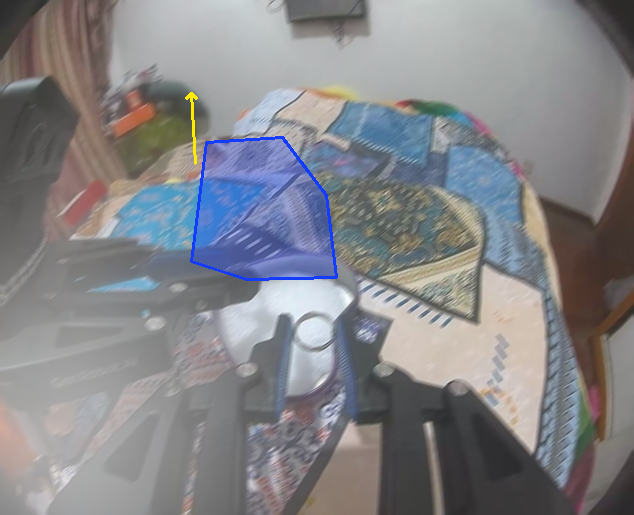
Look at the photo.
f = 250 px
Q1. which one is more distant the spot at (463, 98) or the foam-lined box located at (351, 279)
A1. the spot at (463, 98)

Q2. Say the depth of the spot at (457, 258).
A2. 21.7cm

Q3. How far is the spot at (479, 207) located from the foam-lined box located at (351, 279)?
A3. 23.6cm

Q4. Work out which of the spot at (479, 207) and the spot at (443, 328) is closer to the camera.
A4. the spot at (443, 328)

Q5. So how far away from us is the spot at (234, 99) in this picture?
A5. 129.9cm

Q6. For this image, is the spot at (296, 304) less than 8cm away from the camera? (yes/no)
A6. no

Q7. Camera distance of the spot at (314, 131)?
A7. 53.6cm

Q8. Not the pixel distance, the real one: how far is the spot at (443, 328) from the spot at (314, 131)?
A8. 52.0cm

